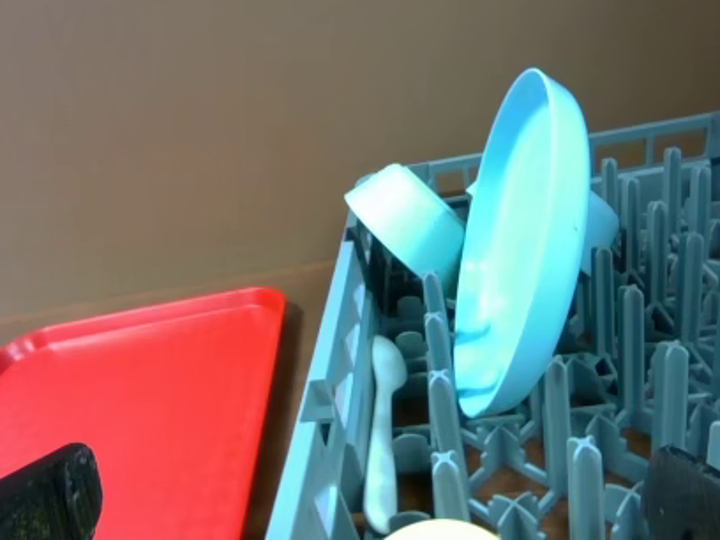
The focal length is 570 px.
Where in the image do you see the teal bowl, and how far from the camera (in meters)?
(405, 221), 0.395 meters

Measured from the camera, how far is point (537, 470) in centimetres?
30.4

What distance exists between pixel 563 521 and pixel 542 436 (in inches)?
2.16

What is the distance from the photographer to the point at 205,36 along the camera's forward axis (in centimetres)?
54.2

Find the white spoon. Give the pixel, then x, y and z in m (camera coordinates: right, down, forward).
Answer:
(382, 424), at (0.013, 0.089, 0.331)

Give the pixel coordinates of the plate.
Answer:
[521,249]

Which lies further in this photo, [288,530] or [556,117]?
[556,117]

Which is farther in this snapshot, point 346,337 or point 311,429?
point 346,337

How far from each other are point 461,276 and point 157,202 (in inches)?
14.74

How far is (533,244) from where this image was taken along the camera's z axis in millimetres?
336

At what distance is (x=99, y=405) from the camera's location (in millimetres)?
474

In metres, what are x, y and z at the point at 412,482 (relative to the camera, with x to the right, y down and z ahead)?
(0.030, 0.120, 0.324)

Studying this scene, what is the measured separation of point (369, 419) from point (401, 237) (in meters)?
0.128

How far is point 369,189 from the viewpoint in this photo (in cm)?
41.7

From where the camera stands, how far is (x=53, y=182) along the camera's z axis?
615 millimetres

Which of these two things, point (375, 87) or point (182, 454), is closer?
point (182, 454)

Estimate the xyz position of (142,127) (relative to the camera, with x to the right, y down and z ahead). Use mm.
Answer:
(-221, -145, 584)

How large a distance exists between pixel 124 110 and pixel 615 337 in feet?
1.634

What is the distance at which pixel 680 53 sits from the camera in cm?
53.5

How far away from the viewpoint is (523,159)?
0.356 metres
